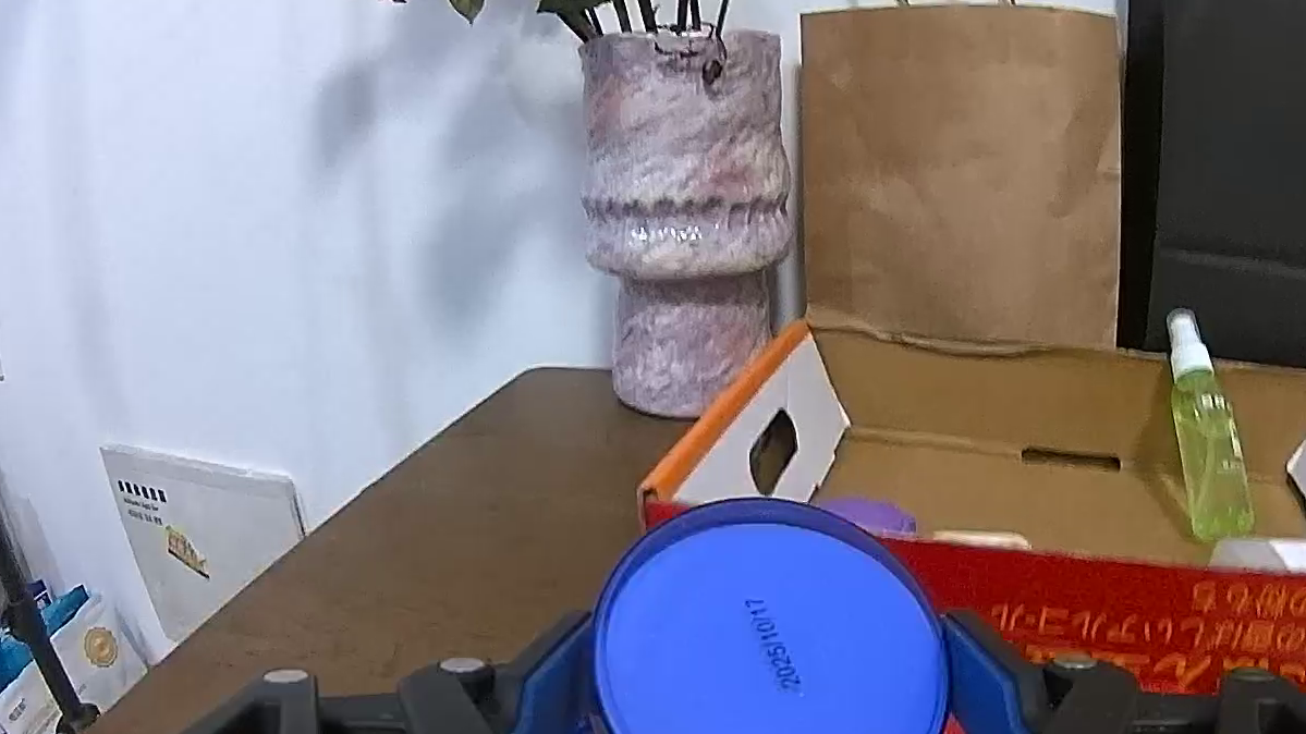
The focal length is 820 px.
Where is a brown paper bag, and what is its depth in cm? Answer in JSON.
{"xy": [961, 134], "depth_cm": 46.6}
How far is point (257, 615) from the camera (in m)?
0.310
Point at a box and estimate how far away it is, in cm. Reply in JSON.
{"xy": [1046, 443], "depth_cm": 45.6}
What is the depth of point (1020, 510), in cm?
40.5
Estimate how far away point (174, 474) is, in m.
0.822
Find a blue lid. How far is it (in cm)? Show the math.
Pixel: (767, 655)
Opposite edges: (595, 667), (946, 667)
Size in pixels = 946 - 595 = 351 px
Real size ≈ 6.0 cm
Depth = focal length * real size / size in pixels = 820 * 6.0 / 351 = 14.0 cm
